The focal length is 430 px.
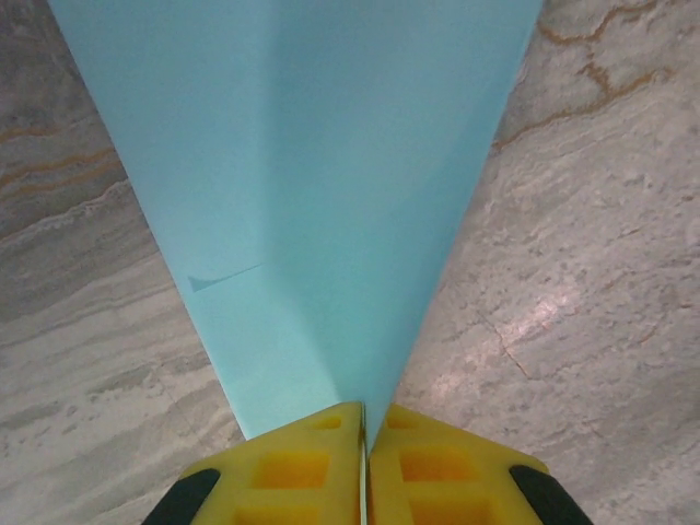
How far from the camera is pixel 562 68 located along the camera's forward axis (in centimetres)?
9.8

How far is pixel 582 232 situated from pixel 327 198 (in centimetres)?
6.1

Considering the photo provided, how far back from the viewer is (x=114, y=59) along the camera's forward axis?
0.09 m

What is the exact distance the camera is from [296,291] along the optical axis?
3.81 inches

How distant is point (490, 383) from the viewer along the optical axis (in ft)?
0.33

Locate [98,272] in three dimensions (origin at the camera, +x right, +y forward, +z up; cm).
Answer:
(-5.5, 9.0, -0.2)

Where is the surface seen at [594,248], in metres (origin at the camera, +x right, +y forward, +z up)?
(0.057, 0.102, 0.003)

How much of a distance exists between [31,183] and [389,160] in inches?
2.98

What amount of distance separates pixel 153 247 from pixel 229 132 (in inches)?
1.16

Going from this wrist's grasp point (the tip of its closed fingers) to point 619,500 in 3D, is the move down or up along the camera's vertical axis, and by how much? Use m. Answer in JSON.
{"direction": "down", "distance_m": 0.025}

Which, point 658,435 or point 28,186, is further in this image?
point 658,435

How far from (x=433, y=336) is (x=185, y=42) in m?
0.08

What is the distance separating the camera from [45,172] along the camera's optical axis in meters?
0.09

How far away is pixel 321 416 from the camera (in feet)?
0.27

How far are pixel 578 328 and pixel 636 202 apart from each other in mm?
33

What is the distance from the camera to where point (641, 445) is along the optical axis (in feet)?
0.35

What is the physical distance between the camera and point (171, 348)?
9.3cm

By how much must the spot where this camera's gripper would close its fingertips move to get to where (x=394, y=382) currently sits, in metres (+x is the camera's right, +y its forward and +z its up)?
(0.008, 0.007, 0.007)

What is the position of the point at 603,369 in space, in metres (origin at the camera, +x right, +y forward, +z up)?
(0.061, 0.105, -0.026)

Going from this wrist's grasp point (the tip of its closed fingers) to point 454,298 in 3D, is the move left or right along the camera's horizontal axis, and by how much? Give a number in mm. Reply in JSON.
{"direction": "right", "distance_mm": 22}

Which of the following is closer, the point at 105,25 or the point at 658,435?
the point at 105,25

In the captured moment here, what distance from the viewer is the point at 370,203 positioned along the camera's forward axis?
0.319 ft

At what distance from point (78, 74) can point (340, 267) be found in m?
0.07

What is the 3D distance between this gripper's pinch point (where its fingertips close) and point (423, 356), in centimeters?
2.1
